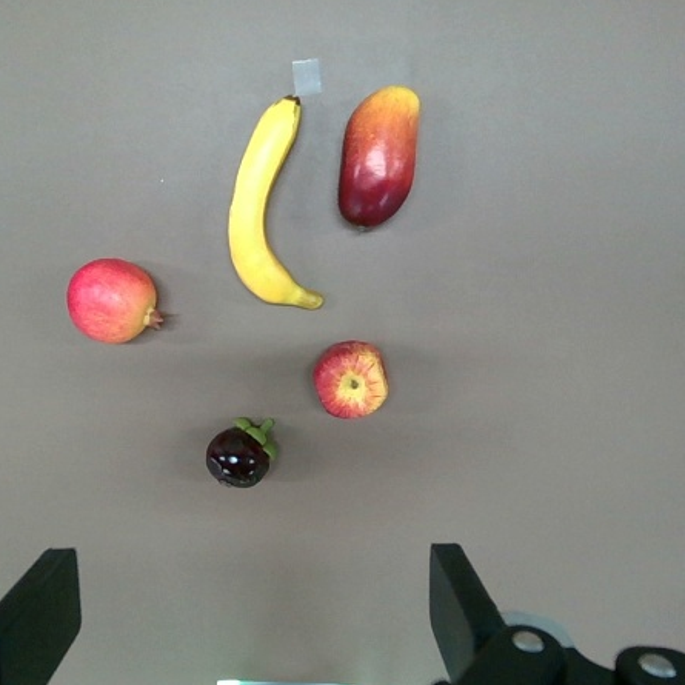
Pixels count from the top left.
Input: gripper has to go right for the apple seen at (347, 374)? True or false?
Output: True.
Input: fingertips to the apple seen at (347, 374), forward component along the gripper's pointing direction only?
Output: 365 mm.
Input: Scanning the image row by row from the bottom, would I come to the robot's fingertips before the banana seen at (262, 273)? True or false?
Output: True.
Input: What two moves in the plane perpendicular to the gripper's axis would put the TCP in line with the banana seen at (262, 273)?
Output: Left 20 mm, up 84 mm.
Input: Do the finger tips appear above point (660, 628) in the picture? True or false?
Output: True.
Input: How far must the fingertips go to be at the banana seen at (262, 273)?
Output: 394 mm.
